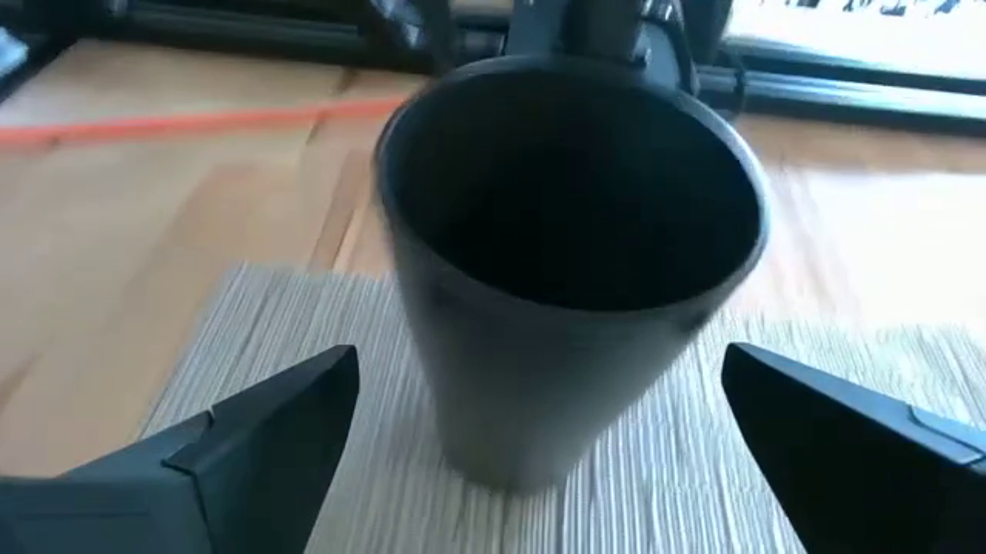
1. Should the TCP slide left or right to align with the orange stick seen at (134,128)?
Left.
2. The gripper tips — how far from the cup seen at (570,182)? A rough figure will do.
2 inches.
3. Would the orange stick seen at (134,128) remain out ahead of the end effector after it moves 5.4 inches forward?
Yes.
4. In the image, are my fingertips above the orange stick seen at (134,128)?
No.
